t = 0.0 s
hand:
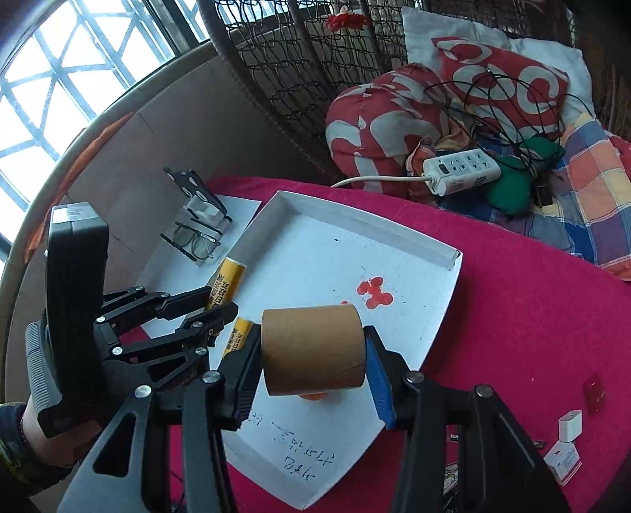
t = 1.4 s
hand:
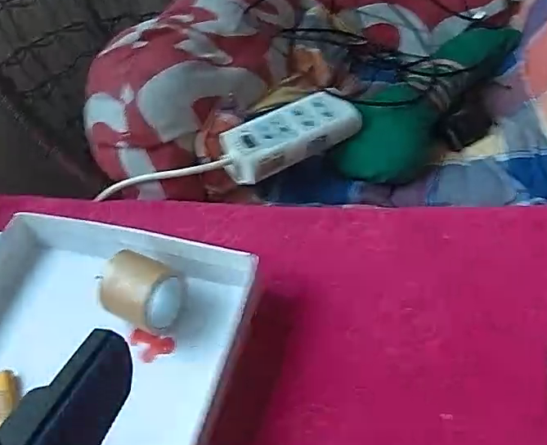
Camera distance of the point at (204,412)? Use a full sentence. The range from the camera to the point at (204,412) is 0.286m.
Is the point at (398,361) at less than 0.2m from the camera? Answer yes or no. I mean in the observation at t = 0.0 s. Yes
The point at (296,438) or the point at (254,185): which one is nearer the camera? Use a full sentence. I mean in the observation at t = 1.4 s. Looking at the point at (296,438) and the point at (254,185), the camera sits closer to the point at (296,438).
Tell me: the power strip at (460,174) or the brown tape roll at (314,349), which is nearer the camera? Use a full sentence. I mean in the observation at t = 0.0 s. Comparing the power strip at (460,174) and the brown tape roll at (314,349), the smaller distance from the camera belongs to the brown tape roll.
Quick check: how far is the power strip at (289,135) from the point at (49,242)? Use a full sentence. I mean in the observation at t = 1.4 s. A string stretched from the power strip at (289,135) to the point at (49,242) would measure 0.249m.
